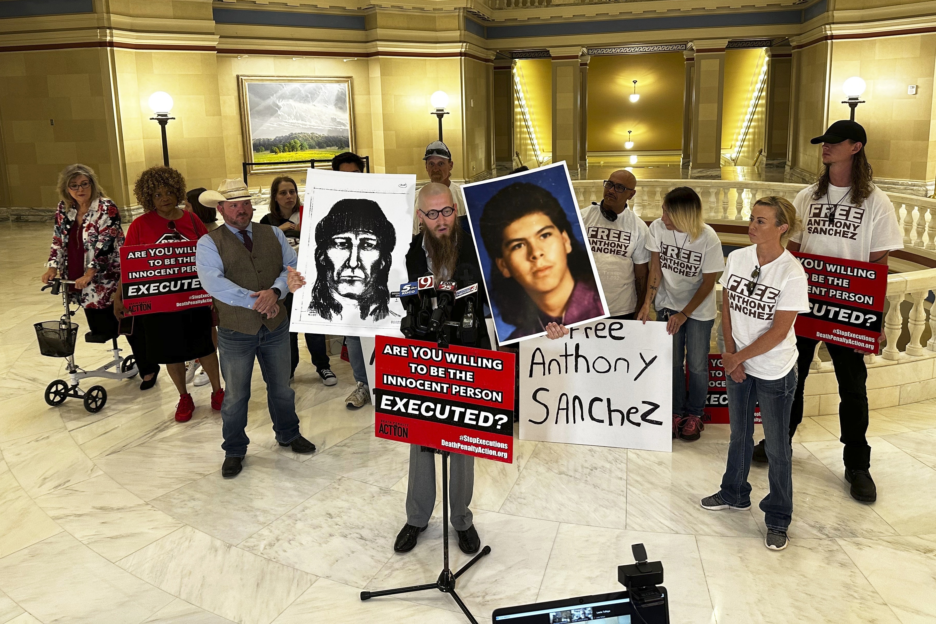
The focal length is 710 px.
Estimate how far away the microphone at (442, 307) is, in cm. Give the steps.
Edges: (448, 280), (437, 334)
Physical span parallel to the image plane ≈ 28.8 cm
Apparent span = √((448 − 437)² + (334 − 280)²) = 55 px
Distance = focal length × physical span / apparent span = 710 × 28.8 / 55 = 371.8 cm
